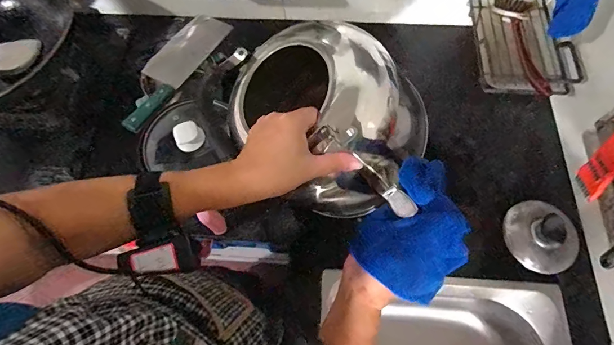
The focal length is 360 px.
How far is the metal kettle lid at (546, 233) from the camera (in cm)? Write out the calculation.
Edges: (503, 239), (580, 239)
Physical span ≈ 13.1 cm
Span in the image = 580 − 503 = 77 px
Depth = focal length × physical span / span in the image = 360 × 13.1 / 77 = 61.2 cm
